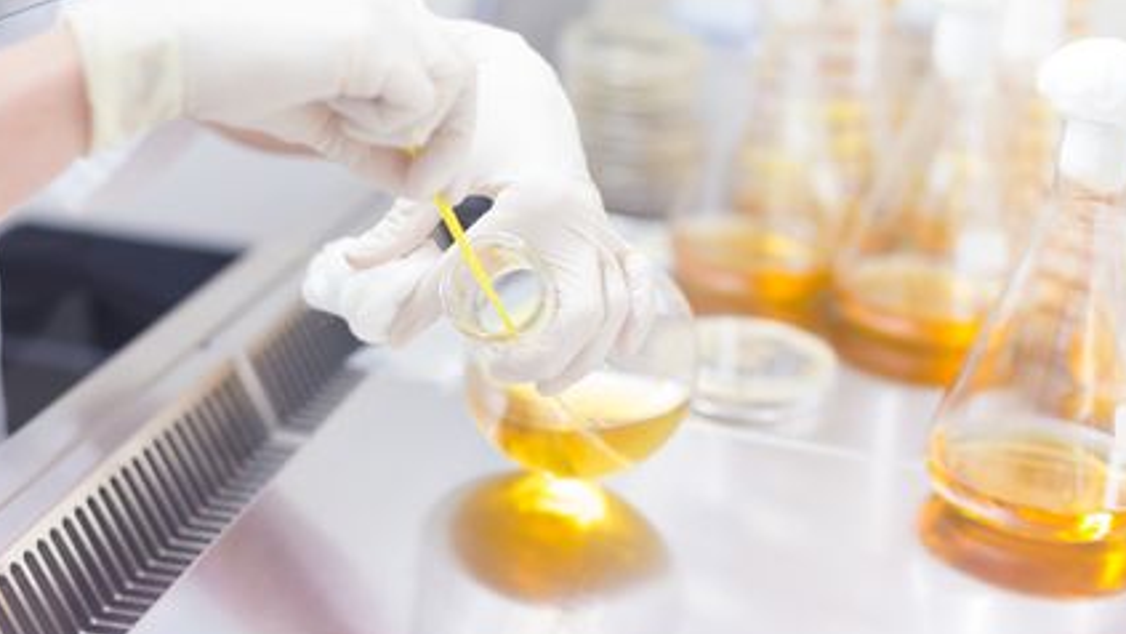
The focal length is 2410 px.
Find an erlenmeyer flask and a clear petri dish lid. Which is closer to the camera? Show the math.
Erlenmeyer flask: pixel (1066, 334), depth ≈ 111.3 cm
Clear petri dish lid: pixel (759, 371), depth ≈ 123.7 cm
Comparison: 111.3 < 123.7
Closer: erlenmeyer flask
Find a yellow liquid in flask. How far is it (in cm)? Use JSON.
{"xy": [1042, 486], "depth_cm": 107.6}
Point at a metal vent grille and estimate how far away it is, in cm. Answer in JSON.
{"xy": [107, 558], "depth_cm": 104.3}
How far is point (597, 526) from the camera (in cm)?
107.8
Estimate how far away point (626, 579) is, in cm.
103.8
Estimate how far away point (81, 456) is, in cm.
106.8
